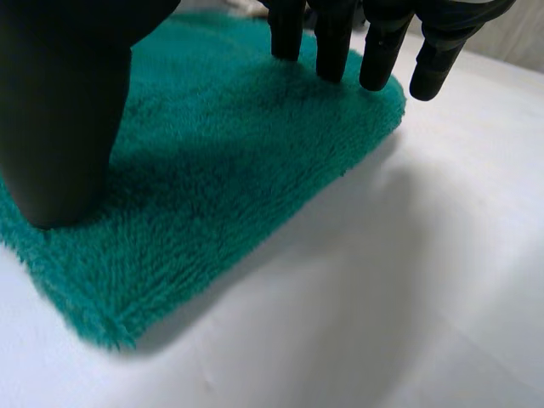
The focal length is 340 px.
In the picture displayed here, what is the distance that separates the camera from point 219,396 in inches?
3.67

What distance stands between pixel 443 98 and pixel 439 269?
0.23m

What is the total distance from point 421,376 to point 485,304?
45mm

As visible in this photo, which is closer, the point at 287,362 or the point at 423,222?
the point at 287,362

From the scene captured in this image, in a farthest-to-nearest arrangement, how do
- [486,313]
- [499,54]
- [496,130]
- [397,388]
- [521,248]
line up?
1. [499,54]
2. [496,130]
3. [521,248]
4. [486,313]
5. [397,388]

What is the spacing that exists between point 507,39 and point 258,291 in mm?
612

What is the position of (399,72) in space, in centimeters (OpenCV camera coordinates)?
(14.4, -14.2, 36.7)

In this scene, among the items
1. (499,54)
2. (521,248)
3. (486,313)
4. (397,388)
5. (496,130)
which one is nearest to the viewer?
(397,388)

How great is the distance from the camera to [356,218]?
15.6 cm

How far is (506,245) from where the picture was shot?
6.04 inches

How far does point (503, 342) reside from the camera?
114 millimetres

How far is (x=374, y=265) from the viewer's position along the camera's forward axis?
0.13 meters

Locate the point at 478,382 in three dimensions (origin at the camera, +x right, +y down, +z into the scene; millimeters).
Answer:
(64, 56, 101)

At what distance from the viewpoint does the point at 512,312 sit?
12.4 cm

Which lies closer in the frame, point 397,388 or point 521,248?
point 397,388

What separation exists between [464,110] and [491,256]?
0.628ft

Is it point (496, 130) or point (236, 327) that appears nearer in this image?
point (236, 327)

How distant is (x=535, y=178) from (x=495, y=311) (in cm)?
13.0

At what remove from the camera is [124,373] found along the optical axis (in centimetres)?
9.7

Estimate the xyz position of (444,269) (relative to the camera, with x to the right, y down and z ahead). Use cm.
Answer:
(7.2, 2.8, 13.7)

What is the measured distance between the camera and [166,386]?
0.310 ft

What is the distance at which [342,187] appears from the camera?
0.565ft
